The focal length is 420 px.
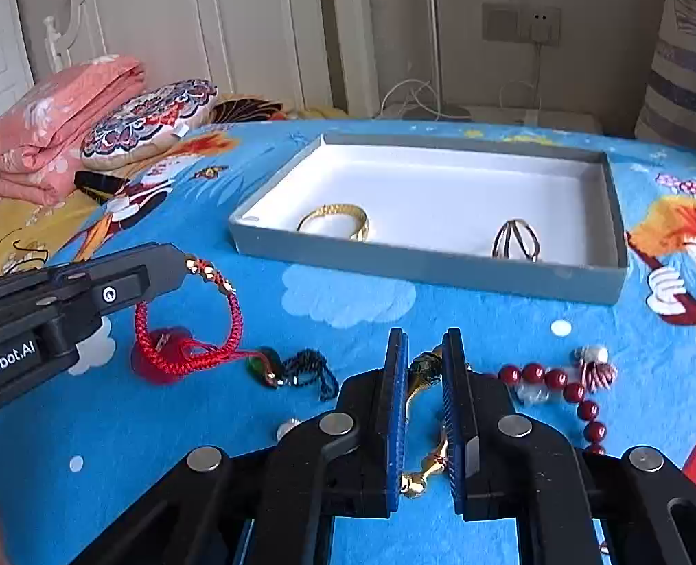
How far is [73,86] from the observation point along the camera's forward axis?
962mm

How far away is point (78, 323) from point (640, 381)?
0.845 ft

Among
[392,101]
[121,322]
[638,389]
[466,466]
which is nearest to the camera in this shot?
[466,466]

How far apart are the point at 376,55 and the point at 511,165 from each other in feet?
2.324

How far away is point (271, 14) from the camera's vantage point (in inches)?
35.62

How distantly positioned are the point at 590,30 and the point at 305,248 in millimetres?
813

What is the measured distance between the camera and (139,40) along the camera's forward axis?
1112 millimetres

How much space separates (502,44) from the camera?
0.776 m

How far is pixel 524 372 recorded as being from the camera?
194mm

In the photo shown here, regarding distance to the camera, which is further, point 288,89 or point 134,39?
point 134,39

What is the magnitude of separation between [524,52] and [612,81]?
21.0 centimetres

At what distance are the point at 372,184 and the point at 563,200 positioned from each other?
17.6 centimetres

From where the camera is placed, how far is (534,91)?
80.4cm

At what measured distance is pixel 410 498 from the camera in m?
0.178

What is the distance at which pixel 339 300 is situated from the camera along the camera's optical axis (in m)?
0.285

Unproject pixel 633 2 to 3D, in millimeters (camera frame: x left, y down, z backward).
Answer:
(-565, -574, -576)

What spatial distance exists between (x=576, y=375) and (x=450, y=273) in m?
0.104

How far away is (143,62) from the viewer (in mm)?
1165

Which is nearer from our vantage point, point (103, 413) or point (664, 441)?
point (664, 441)

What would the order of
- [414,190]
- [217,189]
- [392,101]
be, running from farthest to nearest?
[392,101], [217,189], [414,190]

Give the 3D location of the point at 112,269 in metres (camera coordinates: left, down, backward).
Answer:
(0.089, -0.003, -0.141)

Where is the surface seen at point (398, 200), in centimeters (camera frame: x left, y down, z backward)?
(-4.3, -7.1, -36.2)

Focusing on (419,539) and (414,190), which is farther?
(414,190)
